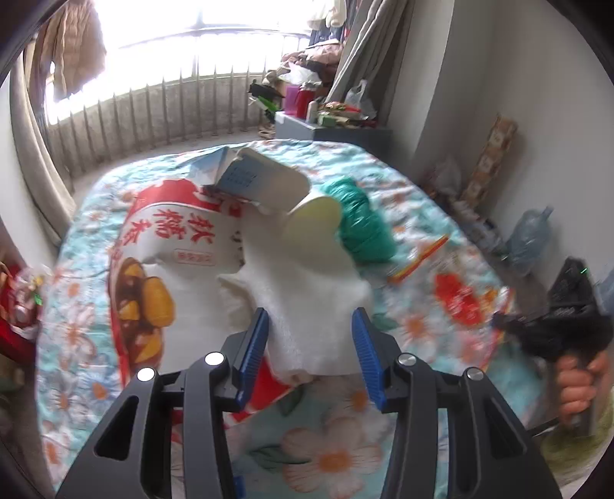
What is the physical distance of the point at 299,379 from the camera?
117mm

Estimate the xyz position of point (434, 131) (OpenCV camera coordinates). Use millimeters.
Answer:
(766, -761, 1125)

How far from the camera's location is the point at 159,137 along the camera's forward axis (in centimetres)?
157.9

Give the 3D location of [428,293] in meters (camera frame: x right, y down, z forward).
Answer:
(0.130, 0.038, 0.228)

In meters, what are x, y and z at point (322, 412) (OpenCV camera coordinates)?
(0.011, 0.110, 0.142)

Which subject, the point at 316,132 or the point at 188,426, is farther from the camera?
the point at 316,132

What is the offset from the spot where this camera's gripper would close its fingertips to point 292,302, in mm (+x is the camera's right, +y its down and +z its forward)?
(-9, -8, 11)

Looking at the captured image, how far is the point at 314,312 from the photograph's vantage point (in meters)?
0.143

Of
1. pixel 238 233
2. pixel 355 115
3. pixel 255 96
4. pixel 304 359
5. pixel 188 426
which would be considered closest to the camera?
pixel 188 426

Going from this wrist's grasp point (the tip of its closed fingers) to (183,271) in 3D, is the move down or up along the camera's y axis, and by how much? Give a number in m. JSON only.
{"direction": "up", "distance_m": 0.027}

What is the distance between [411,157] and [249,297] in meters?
1.421

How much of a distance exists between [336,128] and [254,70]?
137.7 cm

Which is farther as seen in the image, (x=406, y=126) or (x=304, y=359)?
(x=406, y=126)

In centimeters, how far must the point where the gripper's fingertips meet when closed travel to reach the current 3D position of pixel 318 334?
1.3

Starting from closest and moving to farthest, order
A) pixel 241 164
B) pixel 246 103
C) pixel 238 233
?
pixel 241 164 < pixel 238 233 < pixel 246 103

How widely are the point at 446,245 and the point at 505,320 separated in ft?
0.434

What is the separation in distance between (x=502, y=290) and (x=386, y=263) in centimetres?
18.8

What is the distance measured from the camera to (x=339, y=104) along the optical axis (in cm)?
106.2

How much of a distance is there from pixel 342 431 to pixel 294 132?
44.84 inches

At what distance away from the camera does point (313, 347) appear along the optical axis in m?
0.127

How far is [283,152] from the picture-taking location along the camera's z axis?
393mm

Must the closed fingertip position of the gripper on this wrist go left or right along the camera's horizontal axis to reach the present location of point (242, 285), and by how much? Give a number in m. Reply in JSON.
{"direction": "left", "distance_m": 0.038}

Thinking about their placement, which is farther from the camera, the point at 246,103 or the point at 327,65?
the point at 246,103

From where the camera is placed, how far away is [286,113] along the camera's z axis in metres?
1.034

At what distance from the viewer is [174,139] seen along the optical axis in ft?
5.520

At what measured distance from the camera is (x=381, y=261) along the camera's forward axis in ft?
0.820

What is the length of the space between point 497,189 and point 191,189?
179.8 centimetres
